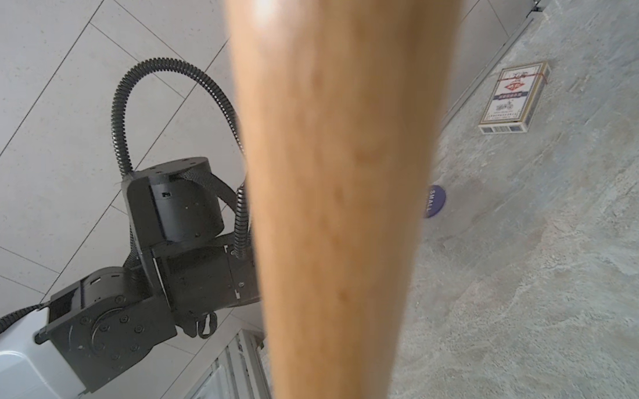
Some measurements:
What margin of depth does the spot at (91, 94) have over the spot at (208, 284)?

163 mm

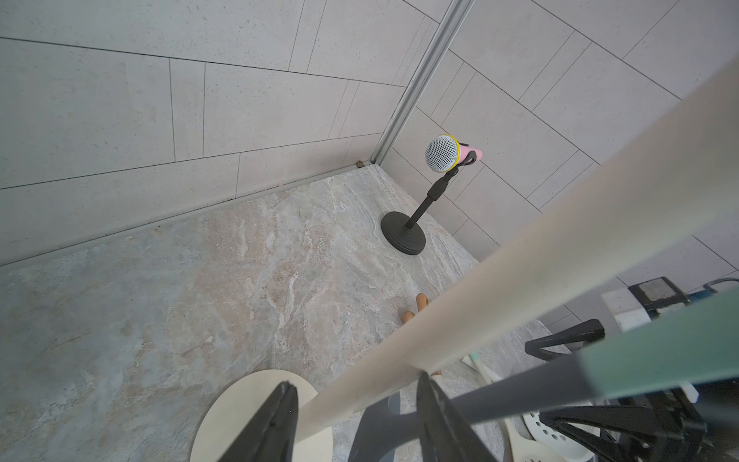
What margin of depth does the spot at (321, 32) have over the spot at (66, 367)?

136 mm

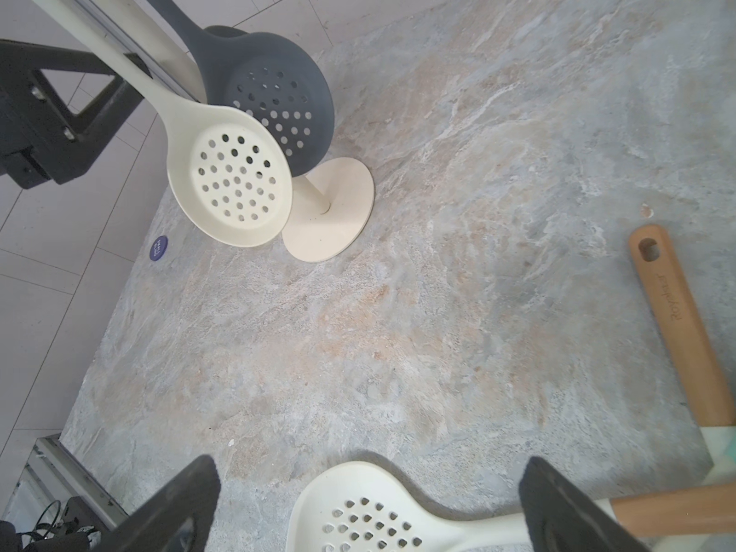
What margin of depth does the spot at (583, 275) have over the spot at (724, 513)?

96 mm

